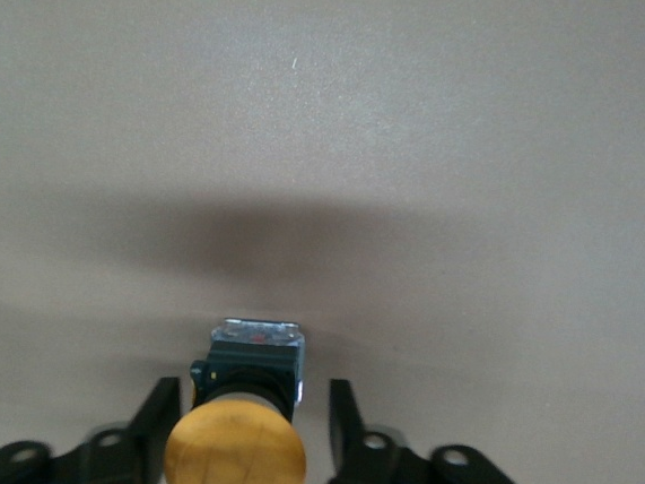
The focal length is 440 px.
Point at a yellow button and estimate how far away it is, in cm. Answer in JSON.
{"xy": [234, 451], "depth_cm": 11.5}
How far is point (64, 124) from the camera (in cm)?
17.7
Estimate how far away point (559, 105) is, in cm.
17.1
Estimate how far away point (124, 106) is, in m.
0.17
